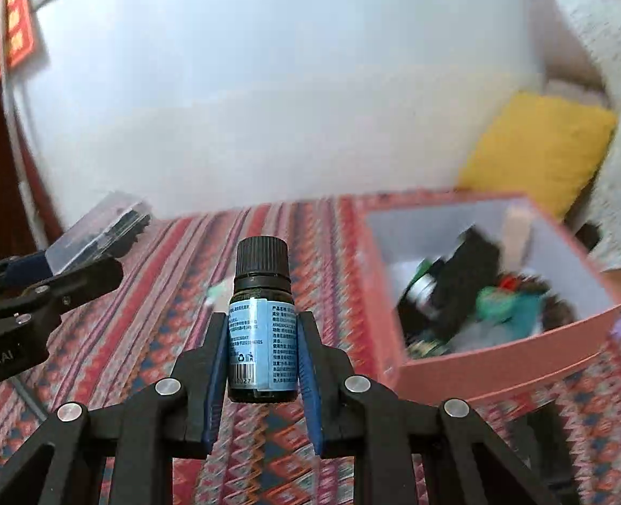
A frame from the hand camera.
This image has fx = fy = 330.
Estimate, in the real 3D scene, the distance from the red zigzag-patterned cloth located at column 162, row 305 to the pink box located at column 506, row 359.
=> 54.6 cm.
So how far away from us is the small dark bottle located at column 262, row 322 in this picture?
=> 10.3 cm.
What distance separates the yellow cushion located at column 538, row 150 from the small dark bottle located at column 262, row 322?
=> 75.2 cm.
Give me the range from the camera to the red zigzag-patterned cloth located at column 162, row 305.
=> 56.1 cm.
